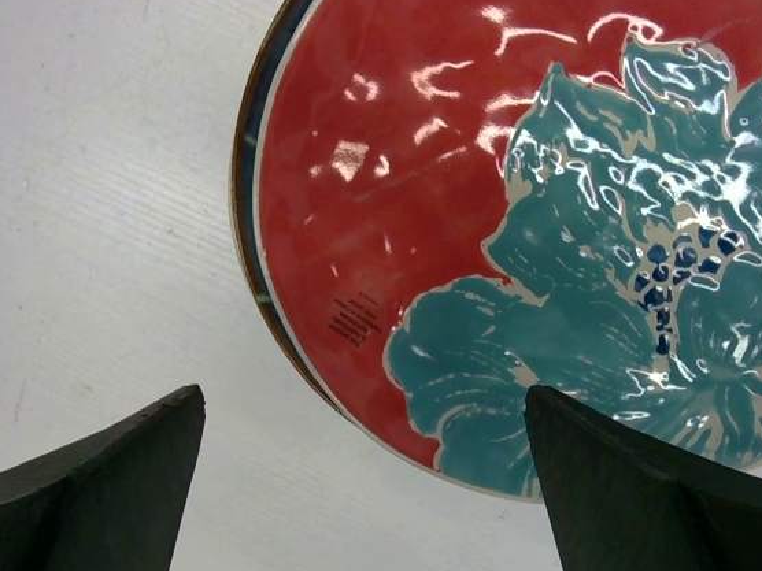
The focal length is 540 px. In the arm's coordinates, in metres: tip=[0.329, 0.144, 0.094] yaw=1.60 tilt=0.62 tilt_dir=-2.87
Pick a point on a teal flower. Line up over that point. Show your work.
Teal flower: at (540, 244)
Where the gripper would land: (388, 339)
Offset right in the image ≈ 0.054 m
Offset up in the image ≈ 0.036 m
Image right, in the arm's axes = (cos(yaw), sin(yaw)) = (cos(1.60), sin(1.60)) = (-0.029, 1.000)
Image up, in the arm's axes = (-sin(yaw), cos(yaw)) = (-1.000, -0.029)
Move = offset right * image right + offset up * image up = 0.054 * (-0.029, 1.000) + 0.036 * (-1.000, -0.029) = (-0.038, 0.053) m
New position = tip + move = (0.329, 0.144) + (-0.038, 0.053) = (0.291, 0.197) m
Distance to move = sqrt((-0.038)^2 + 0.053^2) = 0.065 m
Lined up before the move (within 0.02 m)? 0.065 >= 0.02, so no
